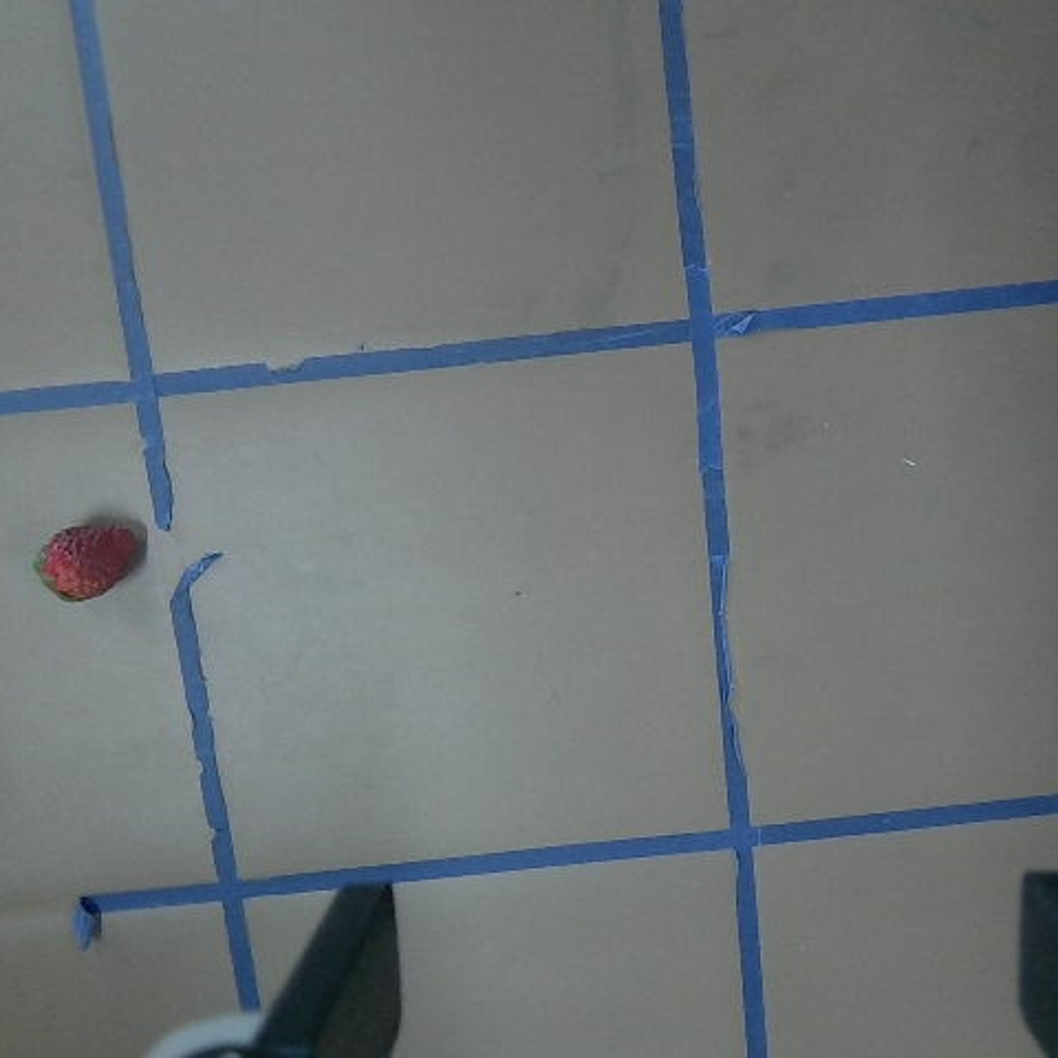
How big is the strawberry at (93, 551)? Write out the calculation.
True span: about 4.0 cm
Endpoints: (54, 591), (121, 524)
Span in the image = sqrt((121 - 54)^2 + (591 - 524)^2) = 95 px
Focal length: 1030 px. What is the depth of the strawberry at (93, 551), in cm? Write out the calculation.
Distance from the camera = focal length * true span / span in the image = 1030 * 4.0 / 95 = 43.4 cm
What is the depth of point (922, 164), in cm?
43.5
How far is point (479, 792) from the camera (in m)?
0.48
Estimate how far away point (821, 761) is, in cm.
48.1
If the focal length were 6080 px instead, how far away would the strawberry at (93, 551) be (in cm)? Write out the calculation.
Distance from the camera = focal length * true span / span in the image = 6080 * 4.0 / 95 = 256.0 cm
